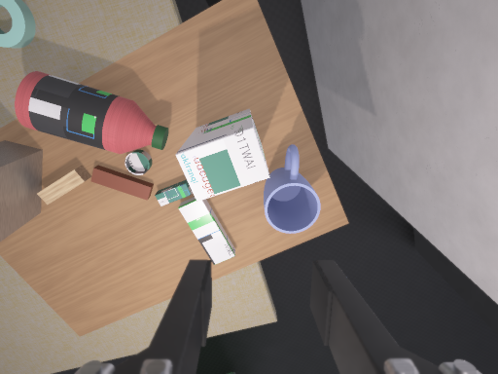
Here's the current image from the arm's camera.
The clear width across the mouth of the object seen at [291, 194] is 6 cm.
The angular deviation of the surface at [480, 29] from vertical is 0°.
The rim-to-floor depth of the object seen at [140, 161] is 1 cm.
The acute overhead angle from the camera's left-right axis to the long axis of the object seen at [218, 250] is 65°.
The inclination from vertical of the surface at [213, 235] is 90°.
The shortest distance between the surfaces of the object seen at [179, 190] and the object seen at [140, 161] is 3 cm.
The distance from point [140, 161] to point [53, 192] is 13 cm.
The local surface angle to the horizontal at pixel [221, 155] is 0°.
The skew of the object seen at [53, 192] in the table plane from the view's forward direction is 63°.
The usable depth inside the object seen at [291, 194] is 8 cm.
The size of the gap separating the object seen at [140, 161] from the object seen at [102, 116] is 1 cm.
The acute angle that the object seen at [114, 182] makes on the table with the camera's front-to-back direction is 65°.
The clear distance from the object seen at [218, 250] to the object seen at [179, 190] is 1 cm.
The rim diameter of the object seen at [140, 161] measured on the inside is 3 cm.
